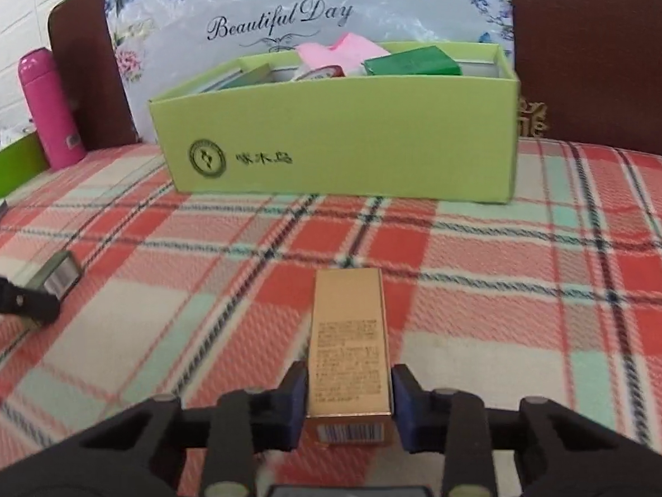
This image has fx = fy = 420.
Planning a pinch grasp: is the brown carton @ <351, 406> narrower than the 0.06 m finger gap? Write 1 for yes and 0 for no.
1
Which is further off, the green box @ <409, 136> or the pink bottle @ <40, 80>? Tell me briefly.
I'd go with the pink bottle.
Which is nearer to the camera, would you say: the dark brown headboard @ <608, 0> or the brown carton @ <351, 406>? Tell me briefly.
It looks like the brown carton is nearer.
